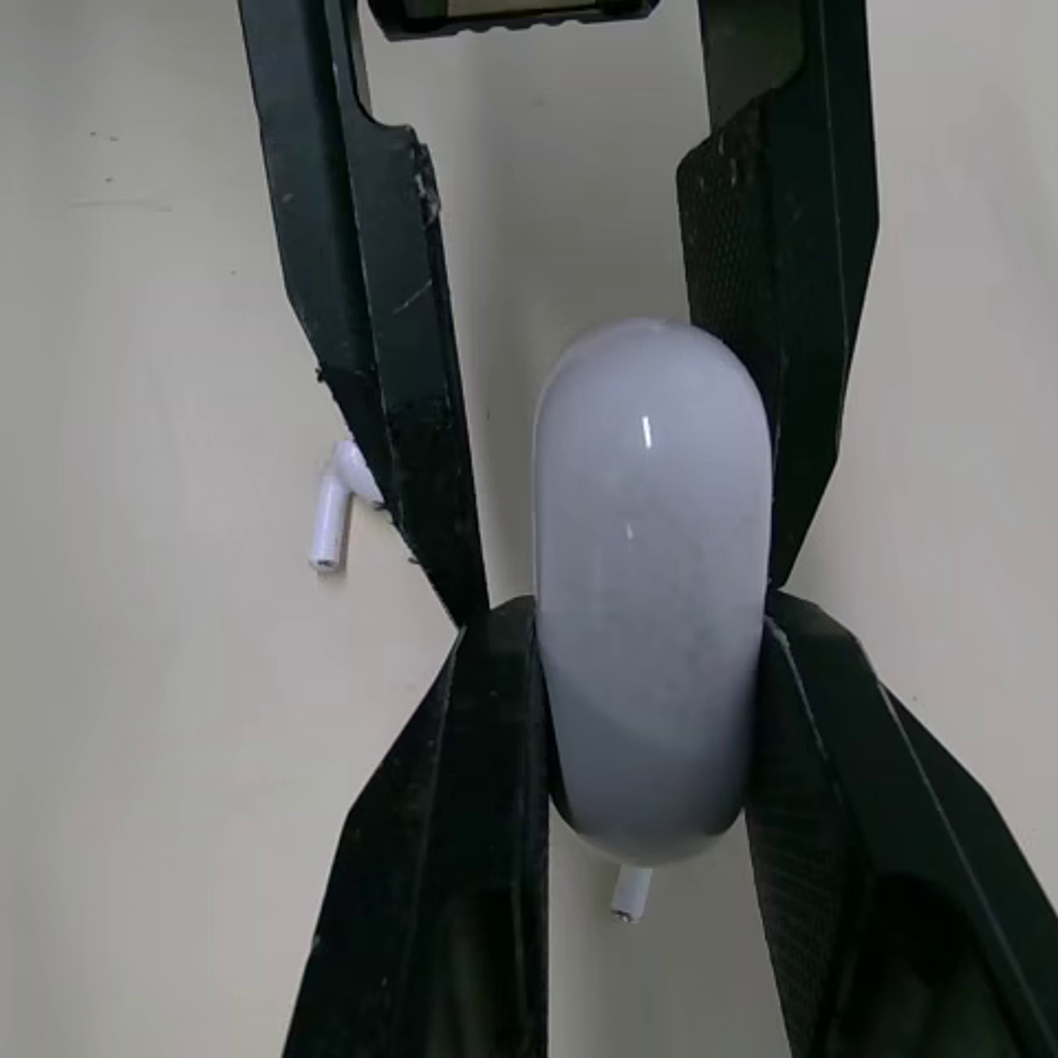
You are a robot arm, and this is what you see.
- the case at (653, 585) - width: 2.0 centimetres
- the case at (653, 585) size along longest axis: 5.0 centimetres
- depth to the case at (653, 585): 7.2 centimetres
